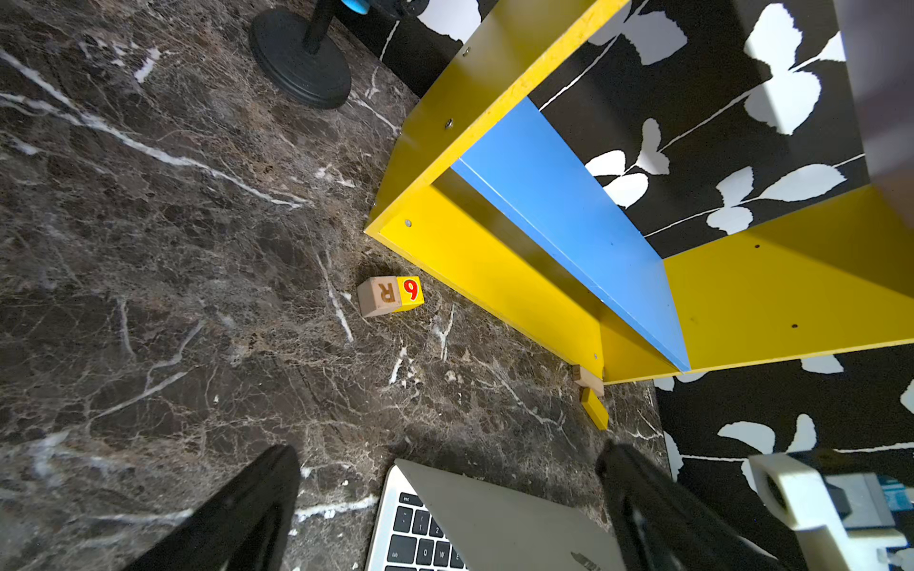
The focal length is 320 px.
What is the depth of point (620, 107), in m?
0.506
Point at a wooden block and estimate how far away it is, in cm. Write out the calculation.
Position in the image: (591, 403)
Endpoints: (581, 389), (607, 427)
Apparent size = sqrt((607 - 581)^2 + (427 - 389)^2) = 46 px
Actual size ≈ 7.4 cm
Depth = focal length * actual size / apparent size = 320 * 7.4 / 46 = 51.5 cm
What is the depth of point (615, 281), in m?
0.402
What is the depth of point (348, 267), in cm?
32.0
